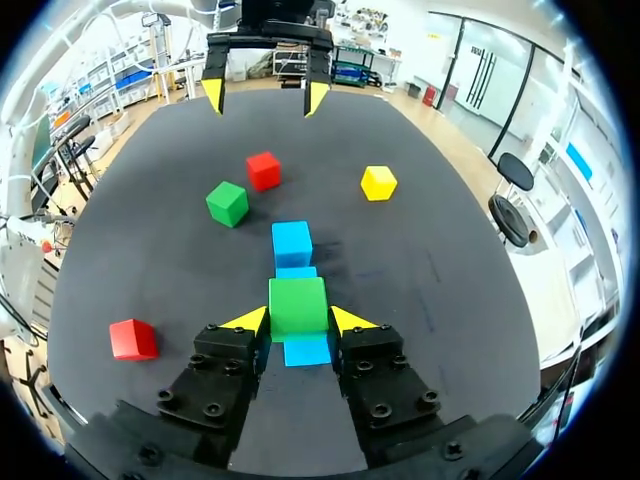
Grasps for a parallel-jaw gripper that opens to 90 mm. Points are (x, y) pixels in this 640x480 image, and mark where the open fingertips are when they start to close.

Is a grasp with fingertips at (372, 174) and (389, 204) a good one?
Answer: Yes

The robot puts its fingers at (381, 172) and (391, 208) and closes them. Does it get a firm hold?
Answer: Yes

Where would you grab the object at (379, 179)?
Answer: [[349, 189], [402, 190]]

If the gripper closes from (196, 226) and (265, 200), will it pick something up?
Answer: Yes

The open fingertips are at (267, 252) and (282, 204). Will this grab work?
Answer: No

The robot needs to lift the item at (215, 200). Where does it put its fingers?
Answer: [[195, 213], [266, 210]]

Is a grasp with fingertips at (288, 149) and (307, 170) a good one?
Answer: No

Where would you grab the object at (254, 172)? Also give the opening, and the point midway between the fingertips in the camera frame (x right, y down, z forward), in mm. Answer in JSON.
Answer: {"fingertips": [[243, 183], [283, 169]], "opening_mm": 53, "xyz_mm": [-51, -67, 244]}

